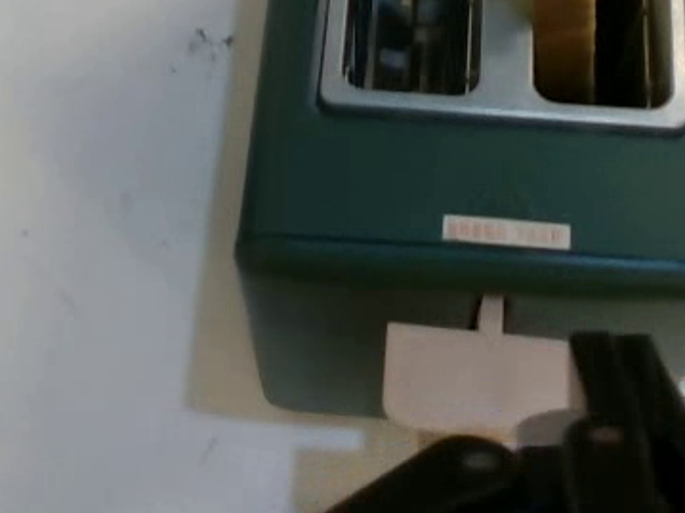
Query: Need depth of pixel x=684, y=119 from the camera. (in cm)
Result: Roughly 27.7 cm from the viewpoint.
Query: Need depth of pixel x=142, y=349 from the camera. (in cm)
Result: Roughly 42.5 cm from the viewpoint.
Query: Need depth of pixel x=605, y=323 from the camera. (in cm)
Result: Roughly 28.4 cm from the viewpoint.
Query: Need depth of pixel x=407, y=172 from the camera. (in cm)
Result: Roughly 27.5 cm from the viewpoint.
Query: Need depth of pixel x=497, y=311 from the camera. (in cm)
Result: Roughly 27.8 cm from the viewpoint.
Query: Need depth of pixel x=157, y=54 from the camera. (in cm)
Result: Roughly 47.0 cm from the viewpoint.
